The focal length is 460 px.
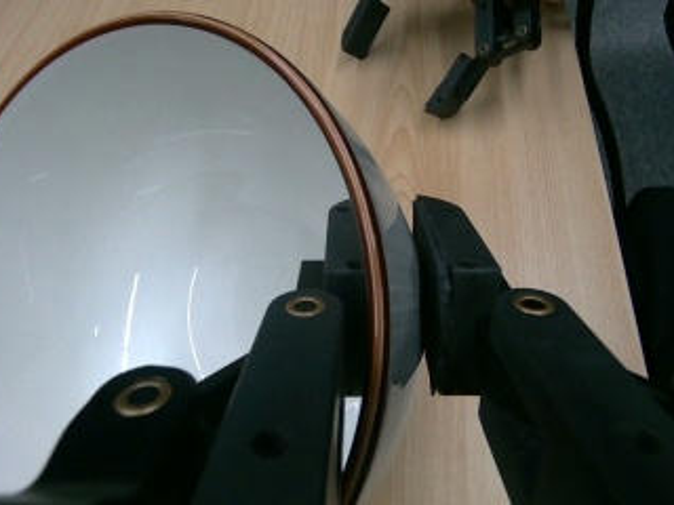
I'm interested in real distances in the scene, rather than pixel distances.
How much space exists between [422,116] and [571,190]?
105 millimetres

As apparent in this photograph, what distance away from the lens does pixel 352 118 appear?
0.306 meters

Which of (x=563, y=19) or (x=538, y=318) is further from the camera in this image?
(x=563, y=19)

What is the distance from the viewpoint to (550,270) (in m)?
0.235

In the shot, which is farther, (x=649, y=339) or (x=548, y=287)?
(x=649, y=339)

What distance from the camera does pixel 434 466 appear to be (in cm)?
19.9

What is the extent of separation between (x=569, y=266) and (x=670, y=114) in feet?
3.358

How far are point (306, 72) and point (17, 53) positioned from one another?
0.835ft

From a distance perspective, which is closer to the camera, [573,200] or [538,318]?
[538,318]

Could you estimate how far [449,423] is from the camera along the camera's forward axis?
0.206 meters

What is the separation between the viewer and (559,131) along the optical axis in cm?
27.6

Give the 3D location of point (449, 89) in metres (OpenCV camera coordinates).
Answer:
(0.067, -0.097, 0.268)

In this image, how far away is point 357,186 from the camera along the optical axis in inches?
3.22

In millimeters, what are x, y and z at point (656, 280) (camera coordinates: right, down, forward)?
(214, 19, 292)

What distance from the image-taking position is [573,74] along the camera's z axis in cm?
29.6

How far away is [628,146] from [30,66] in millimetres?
1057

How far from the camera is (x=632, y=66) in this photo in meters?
1.055

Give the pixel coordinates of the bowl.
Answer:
(129,230)
